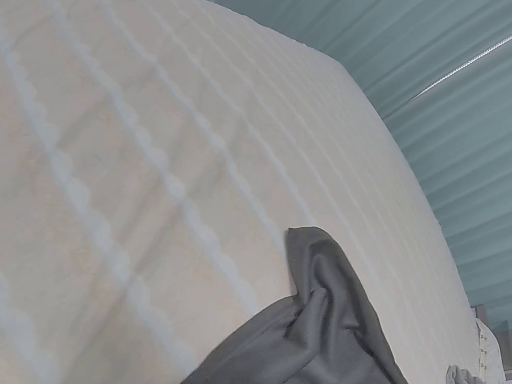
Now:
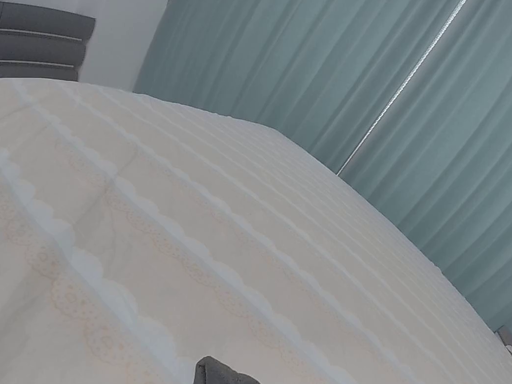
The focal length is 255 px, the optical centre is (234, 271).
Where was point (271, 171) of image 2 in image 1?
[330, 105]
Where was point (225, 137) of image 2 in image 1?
[303, 69]
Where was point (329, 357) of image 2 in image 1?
[339, 209]
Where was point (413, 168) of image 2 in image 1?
[452, 138]
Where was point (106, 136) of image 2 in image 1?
[240, 59]
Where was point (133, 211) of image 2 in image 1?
[265, 113]
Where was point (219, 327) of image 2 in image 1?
[299, 174]
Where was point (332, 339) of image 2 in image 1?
[342, 204]
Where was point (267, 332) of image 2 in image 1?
[316, 185]
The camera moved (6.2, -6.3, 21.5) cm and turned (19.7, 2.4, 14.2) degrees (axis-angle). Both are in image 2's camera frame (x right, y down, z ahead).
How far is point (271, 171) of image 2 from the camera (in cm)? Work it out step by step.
Same point in image 1: (330, 105)
Lens distortion: too large to triangulate
Estimated depth ≈ 45.4 cm
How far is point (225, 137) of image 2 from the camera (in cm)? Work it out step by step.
Same point in image 1: (303, 69)
Lens distortion: too large to triangulate
Estimated depth ≈ 48.1 cm
